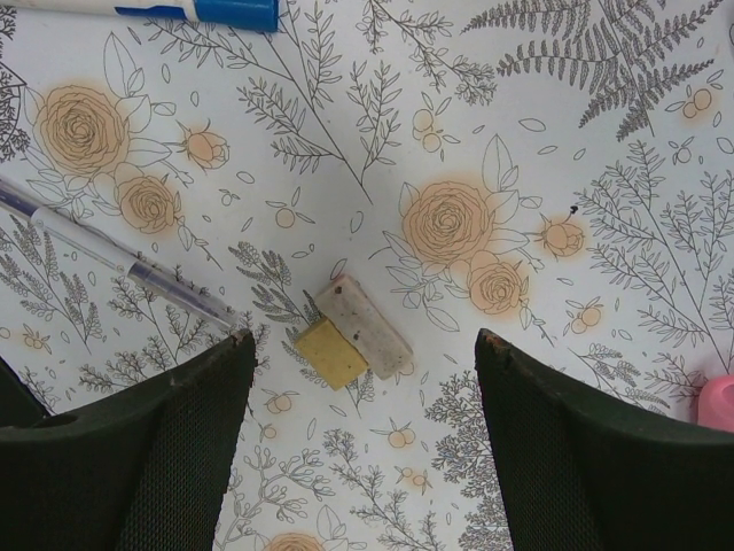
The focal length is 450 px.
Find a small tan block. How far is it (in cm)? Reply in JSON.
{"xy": [322, 344], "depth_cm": 21.8}
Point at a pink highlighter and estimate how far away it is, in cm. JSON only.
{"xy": [717, 398], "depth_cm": 22.0}
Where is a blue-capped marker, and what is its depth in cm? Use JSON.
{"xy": [258, 20], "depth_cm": 18.0}
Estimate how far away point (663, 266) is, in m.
0.22
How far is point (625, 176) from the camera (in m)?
0.21
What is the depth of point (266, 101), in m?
0.20
